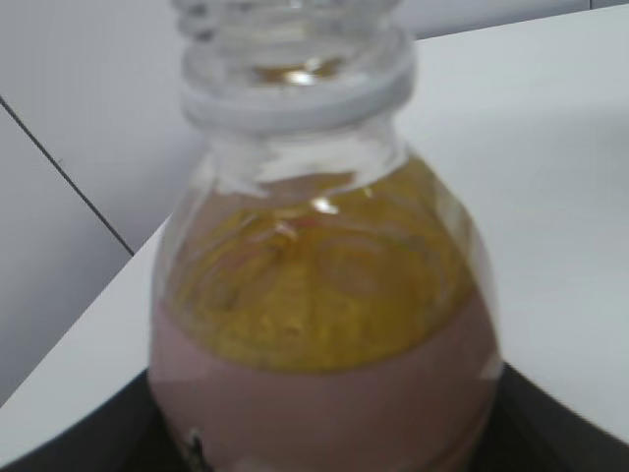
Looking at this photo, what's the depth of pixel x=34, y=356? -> 53.3 centimetres
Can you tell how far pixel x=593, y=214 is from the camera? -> 31.5 centimetres
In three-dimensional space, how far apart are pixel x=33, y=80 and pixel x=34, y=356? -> 29.3 centimetres
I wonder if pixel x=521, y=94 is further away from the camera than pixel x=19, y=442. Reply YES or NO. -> YES
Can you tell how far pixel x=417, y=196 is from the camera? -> 38.6 centimetres
